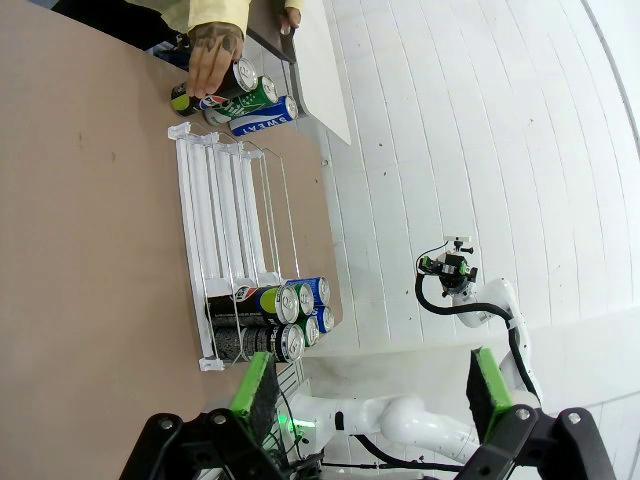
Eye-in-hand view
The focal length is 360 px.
I'd like the distance from the camera to the surface at (430, 30). In centimeters, please. Format: JSON Answer: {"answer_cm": 183.7}
Distance of the surface at (366, 114) from the lens (centimeters)? Format: JSON Answer: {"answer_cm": 200.3}
What's the depth to the surface at (108, 438) (centimeters)? Format: JSON Answer: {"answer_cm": 33.0}
Looking from the camera, how much further away is the surface at (473, 256) than the surface at (41, 373) (centimeters)? Format: JSON Answer: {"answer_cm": 153.7}
What distance is the surface at (159, 436) from the camera at (centimeters)? Format: JSON Answer: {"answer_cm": 8.7}
The surface at (13, 317): more than 60 cm from the lens or not? Format: JSON Answer: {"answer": false}
